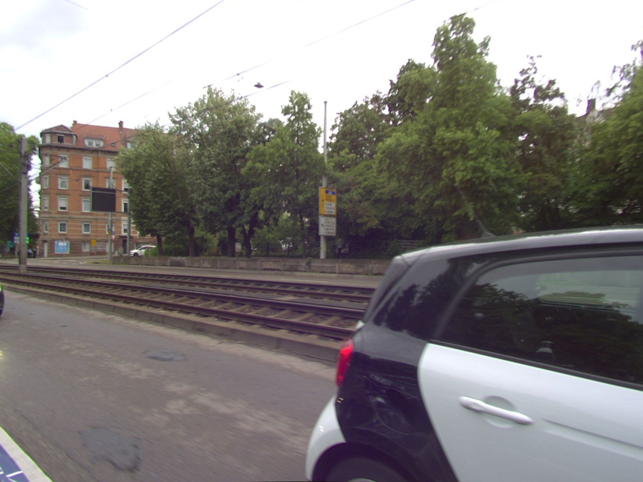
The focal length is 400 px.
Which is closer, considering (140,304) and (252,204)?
(140,304)

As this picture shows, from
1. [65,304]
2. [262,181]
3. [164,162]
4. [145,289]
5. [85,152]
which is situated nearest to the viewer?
[65,304]

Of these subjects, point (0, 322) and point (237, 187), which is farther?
point (237, 187)

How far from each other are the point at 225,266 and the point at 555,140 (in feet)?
71.1

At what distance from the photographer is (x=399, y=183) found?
88.4ft

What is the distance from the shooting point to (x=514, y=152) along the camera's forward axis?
19826mm

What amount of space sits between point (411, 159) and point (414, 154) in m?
1.96

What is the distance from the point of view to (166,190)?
38050 millimetres

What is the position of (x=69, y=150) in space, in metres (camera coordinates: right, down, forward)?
(-39.58, -13.91, 60.81)

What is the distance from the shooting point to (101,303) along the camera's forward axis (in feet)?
28.9

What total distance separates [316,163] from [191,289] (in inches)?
584

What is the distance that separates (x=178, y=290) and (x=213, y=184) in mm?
19397

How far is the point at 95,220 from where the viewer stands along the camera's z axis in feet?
205

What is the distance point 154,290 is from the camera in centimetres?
1219

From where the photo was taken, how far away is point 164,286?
13438mm

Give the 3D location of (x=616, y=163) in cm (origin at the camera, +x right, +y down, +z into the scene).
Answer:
(1429, -368, 2030)

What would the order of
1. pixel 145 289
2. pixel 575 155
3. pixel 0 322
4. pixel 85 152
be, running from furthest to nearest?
1. pixel 85 152
2. pixel 575 155
3. pixel 145 289
4. pixel 0 322

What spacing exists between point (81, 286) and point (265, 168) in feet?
43.1

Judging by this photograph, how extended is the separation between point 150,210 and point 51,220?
3258 cm

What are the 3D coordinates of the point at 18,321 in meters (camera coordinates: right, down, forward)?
(-5.88, 1.53, 7.48)

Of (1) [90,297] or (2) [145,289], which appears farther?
(2) [145,289]

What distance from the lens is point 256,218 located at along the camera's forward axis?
92.5ft

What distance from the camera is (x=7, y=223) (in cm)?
7022
